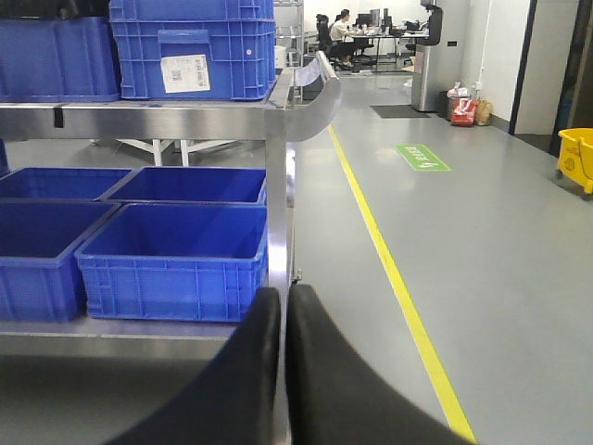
Going by depth from the camera, is point 545,207 the nearer one relative to point 576,404?
no

Going by depth from the camera, is point 74,191 the nearer one relative to point 62,337?
no

Going by depth from the camera, is point 244,177 the nearer one relative to point 380,201?
yes

At what distance from the camera does point 195,252 appear?
1.23 m

From point 545,207, how far is point 74,191?
2.47 m

